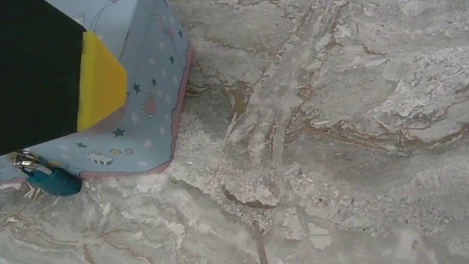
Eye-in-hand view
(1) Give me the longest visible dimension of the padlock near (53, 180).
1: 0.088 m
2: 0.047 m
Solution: 2
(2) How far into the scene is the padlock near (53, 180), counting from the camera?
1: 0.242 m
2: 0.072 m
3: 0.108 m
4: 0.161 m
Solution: 1
